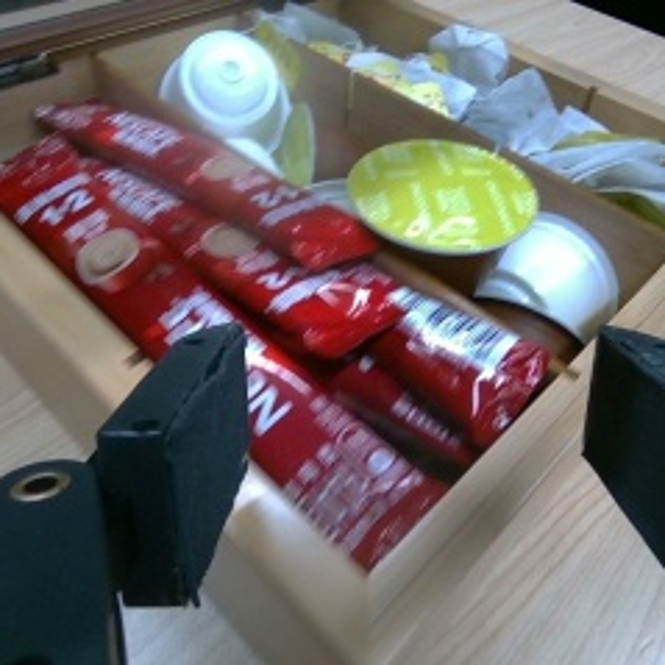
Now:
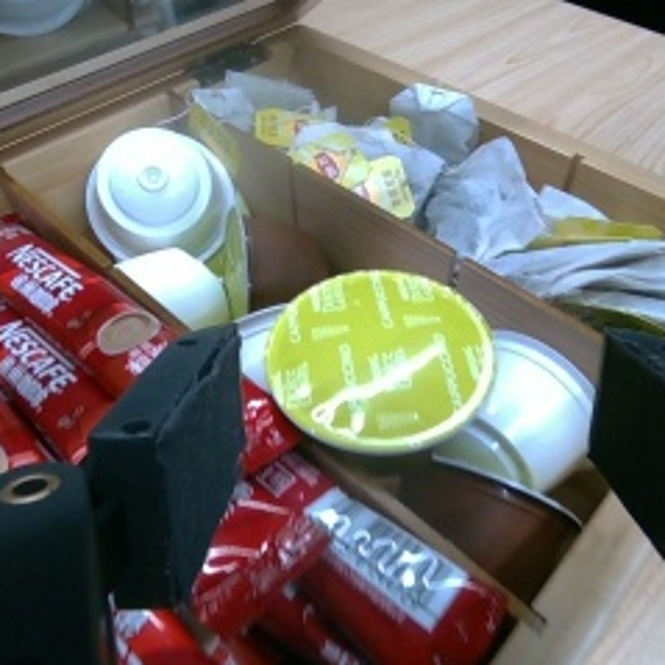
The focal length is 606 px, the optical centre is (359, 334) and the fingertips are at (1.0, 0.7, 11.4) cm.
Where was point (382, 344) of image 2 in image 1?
[444, 185]
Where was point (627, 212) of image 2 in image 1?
[635, 132]
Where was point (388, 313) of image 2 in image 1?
[447, 166]
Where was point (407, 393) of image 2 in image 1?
[467, 217]
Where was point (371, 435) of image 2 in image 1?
[439, 241]
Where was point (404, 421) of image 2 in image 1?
[466, 233]
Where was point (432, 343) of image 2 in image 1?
[485, 187]
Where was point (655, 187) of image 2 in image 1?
[658, 114]
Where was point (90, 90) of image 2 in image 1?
[176, 3]
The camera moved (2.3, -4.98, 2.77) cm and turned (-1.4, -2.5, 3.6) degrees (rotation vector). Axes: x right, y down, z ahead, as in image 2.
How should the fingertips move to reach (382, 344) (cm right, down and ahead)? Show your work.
Same point in image 1: (444, 185)
Lens distortion: small
With the camera's turn undone = (444, 185) rotated by (1.4, 2.5, -3.6) degrees = (462, 162)
Disparity in y = 162 - 344 = -182 px
Pixels from centre = 162 - 334 = -172 px
Depth = (focal length * move down - pixels from centre * move ahead) / disparity = (606 * (-4.98) - (-172) * 2.77) / (-182) = (-3017.88 - (-476.44)) / (-182) = -2541.44 / (-182) = 14.0 cm
Right of the camera = (x - centre x) * depth / focal length = (382 - 359) * 14.0 / 606 = 0.5 cm
Down from the camera = (y - centre y) * depth / focal length = (344 - 334) * 14.0 / 606 = 0.2 cm
From the fingertips = (right, down, depth) - fingertips = (0.5, 0.2, 14.0) - (1.0, 0.7, 11.4) = (-0.5, -0.5, 2.6) cm
Would the fingertips close on that exact spot? no
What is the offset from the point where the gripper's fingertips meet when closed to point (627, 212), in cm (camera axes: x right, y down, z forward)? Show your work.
Same point in image 1: (635, 132)
Lens distortion: small
With the camera's turn undone = (635, 132) rotated by (1.4, 2.5, -3.6) degrees = (656, 93)
Disparity in y = 93 - 212 = -119 px
Pixels from centre = 93 - 334 = -241 px
Depth = (focal length * move down - pixels from centre * move ahead) / disparity = (606 * (-4.98) - (-241) * 2.77) / (-119) = (-3017.88 - (-667.57)) / (-119) = -2350.31 / (-119) = 19.8 cm
Right of the camera = (x - centre x) * depth / focal length = (627 - 359) * 19.8 / 606 = 8.8 cm
Down from the camera = (y - centre y) * depth / focal length = (212 - 334) * 19.8 / 606 = -4.0 cm
From the fingertips = (right, down, depth) - fingertips = (8.8, -4.0, 19.8) - (1.0, 0.7, 11.4) = (7.8, -4.7, 8.4) cm
Would the fingertips close on that exact spot? no
